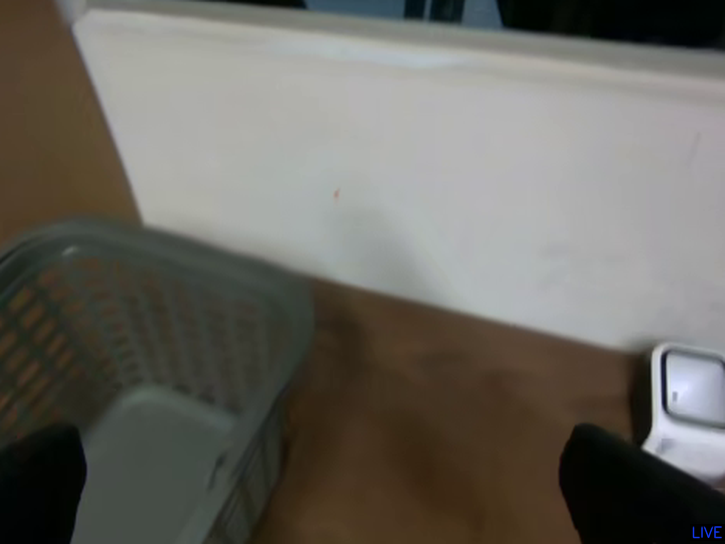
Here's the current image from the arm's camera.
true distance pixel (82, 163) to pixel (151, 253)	0.312 metres
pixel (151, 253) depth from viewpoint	0.449 metres
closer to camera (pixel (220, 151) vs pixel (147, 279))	pixel (147, 279)
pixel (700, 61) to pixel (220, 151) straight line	0.541 metres
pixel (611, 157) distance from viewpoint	0.537 metres
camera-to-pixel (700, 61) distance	0.489 metres
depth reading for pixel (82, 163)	0.658 metres
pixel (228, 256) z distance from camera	0.438 metres
